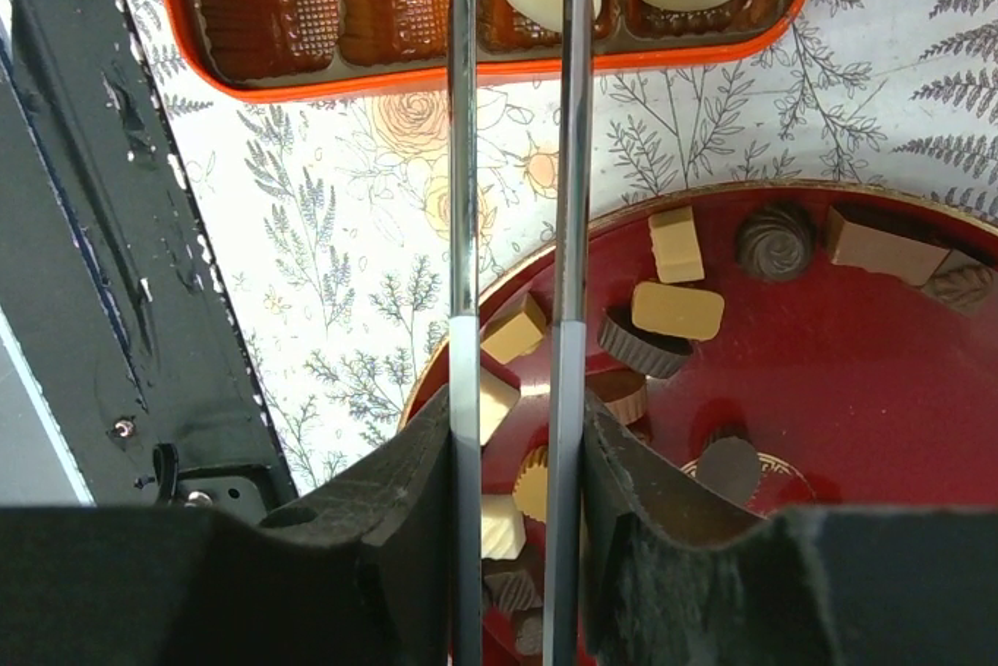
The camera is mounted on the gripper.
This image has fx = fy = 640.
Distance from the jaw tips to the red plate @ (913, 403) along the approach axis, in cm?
About 5.3 centimeters along the axis.
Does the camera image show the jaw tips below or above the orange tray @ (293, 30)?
The jaw tips appear below the orange tray @ (293, 30) in the camera image.
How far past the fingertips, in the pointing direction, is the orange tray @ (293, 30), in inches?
About 5.6 inches, forward only.
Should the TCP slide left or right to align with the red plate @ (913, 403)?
Hmm, right.
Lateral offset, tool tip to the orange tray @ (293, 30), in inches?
Approximately 3.2 inches to the left.
